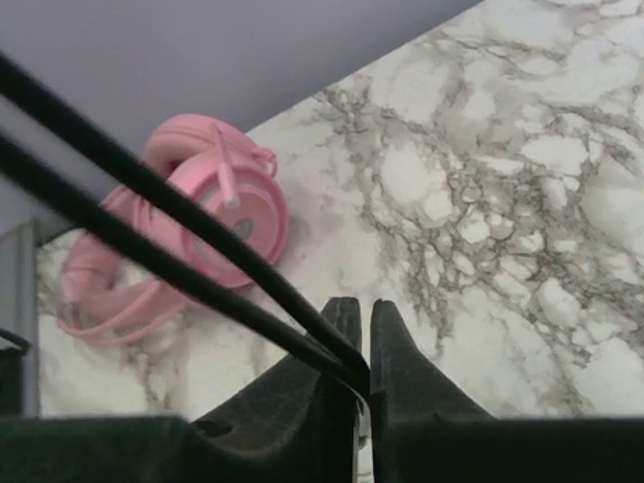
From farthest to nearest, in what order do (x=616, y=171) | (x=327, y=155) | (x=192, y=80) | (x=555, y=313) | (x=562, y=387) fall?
(x=192, y=80), (x=327, y=155), (x=616, y=171), (x=555, y=313), (x=562, y=387)

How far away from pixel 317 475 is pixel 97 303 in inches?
17.88

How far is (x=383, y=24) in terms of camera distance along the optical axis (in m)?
0.702

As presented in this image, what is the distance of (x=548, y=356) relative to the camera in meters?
0.357

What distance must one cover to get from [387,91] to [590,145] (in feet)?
0.745

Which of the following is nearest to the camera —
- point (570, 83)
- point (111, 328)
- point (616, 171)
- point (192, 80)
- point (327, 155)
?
point (616, 171)

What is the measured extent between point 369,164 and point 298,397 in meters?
0.474

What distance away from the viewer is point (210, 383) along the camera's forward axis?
45.0 centimetres

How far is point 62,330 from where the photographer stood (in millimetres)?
558

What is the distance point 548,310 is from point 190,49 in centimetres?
45.9

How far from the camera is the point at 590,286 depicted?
1.235 ft

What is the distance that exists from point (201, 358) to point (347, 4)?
424 millimetres

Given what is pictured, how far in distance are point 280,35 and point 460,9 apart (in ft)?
0.753

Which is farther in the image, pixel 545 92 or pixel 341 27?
pixel 341 27

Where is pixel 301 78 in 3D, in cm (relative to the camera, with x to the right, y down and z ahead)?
(-2.3, -18.9, 70.7)

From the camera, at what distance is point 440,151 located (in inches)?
20.52

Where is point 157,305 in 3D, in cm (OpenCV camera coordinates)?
(-11.9, 4.7, 46.1)

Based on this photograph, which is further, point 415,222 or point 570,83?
point 570,83

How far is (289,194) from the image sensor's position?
1.844 ft

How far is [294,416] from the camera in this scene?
0.078 meters

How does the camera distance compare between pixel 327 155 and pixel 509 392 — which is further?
pixel 327 155

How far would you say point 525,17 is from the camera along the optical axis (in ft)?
2.013

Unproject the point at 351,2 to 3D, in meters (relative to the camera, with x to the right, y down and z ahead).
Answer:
(0.034, -0.268, 0.674)
